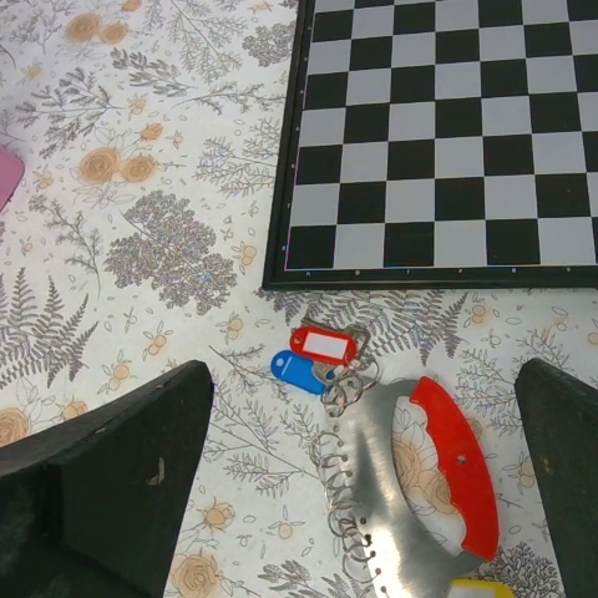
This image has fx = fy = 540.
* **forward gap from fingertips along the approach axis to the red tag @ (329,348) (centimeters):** 14.0
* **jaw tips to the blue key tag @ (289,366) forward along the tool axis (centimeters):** 13.0
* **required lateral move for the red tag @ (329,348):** left
